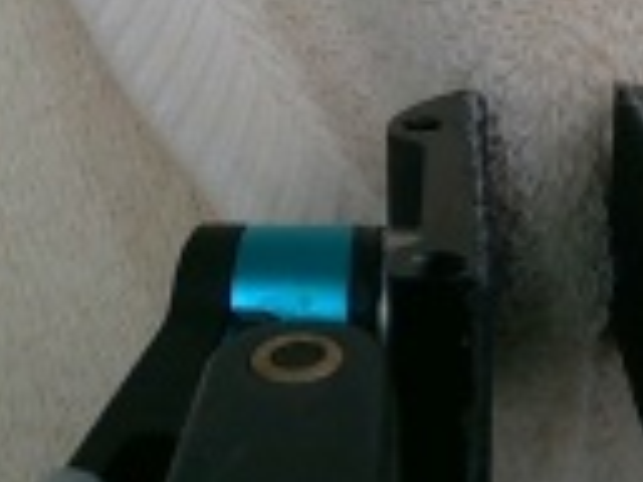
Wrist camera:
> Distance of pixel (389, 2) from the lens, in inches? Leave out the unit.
4.7
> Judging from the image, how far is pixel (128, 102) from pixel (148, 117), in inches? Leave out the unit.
0.2
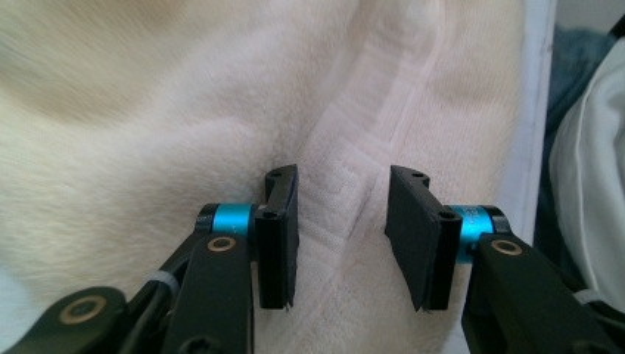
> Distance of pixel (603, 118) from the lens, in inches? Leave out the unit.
8.9
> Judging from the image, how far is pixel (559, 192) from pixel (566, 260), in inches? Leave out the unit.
1.8
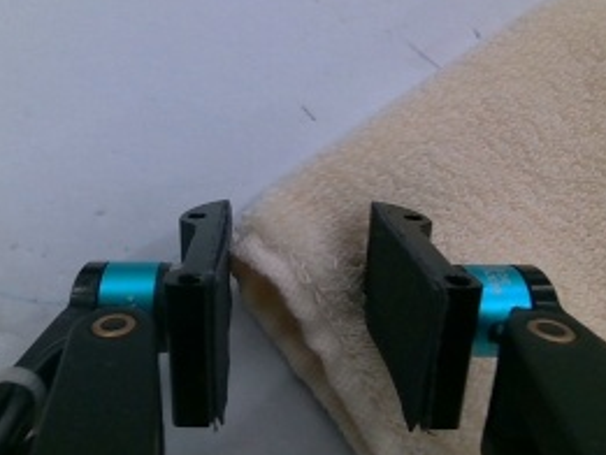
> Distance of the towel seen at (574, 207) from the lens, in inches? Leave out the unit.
4.7
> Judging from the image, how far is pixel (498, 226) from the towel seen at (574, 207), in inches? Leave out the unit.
0.9
